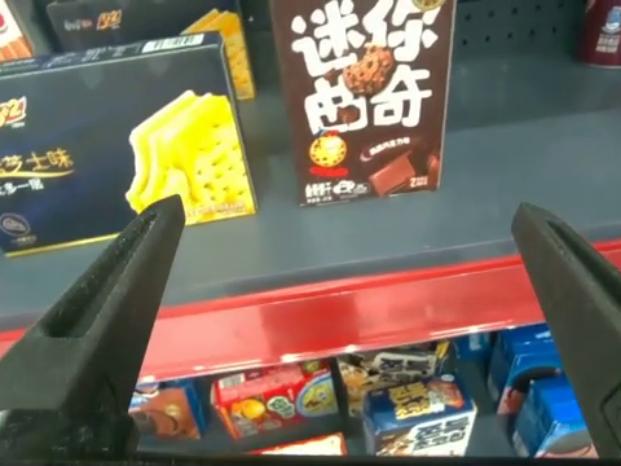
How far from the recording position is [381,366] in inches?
19.93

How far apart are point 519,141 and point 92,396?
1.083ft

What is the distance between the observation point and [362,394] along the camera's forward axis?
1.808 feet

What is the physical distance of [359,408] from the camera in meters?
0.567

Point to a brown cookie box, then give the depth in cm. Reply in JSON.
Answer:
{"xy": [368, 96], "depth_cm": 23.6}

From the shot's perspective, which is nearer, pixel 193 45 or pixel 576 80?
pixel 193 45

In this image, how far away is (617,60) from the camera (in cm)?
40.0

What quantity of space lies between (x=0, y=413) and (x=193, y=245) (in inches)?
7.88

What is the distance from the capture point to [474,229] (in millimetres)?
250

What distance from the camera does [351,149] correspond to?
256mm

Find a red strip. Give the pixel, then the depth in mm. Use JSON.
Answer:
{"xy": [352, 317], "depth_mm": 233}

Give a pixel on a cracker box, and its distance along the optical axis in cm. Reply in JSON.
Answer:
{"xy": [82, 143], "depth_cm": 23.6}

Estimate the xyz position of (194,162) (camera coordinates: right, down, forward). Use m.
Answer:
(-0.067, -0.041, 0.250)

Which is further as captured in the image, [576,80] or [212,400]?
[212,400]

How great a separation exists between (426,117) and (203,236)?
15.1cm

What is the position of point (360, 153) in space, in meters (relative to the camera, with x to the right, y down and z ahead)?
(0.030, -0.047, 0.258)

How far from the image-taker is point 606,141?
312 millimetres

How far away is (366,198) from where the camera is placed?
0.917 ft

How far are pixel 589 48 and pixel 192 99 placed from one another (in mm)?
390

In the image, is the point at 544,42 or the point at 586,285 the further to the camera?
the point at 544,42
